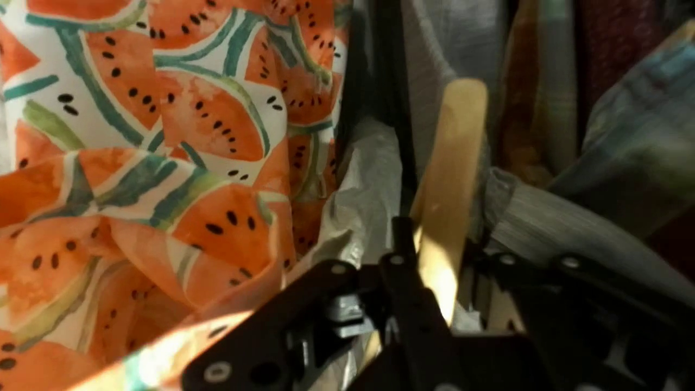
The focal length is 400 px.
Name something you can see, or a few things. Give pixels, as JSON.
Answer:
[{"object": "wooden hanger", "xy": [454, 146]}, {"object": "dark red garment", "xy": [613, 60]}]

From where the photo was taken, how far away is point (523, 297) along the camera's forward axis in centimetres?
9.8

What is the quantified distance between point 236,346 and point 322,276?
3.5 centimetres

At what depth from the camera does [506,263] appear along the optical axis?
0.124m

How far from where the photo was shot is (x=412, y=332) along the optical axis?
0.283 ft

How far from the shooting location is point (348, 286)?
0.382ft

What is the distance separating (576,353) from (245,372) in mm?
66

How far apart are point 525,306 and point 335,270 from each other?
0.054m

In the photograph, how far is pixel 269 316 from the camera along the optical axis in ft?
0.326

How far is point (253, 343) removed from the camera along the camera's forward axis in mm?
90

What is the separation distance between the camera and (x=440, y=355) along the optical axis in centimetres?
7.9

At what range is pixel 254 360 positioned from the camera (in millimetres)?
84

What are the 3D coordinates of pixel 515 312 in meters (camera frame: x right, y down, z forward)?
(0.039, 0.027, 0.095)

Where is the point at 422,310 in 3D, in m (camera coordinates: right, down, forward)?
(0.017, 0.026, 0.093)
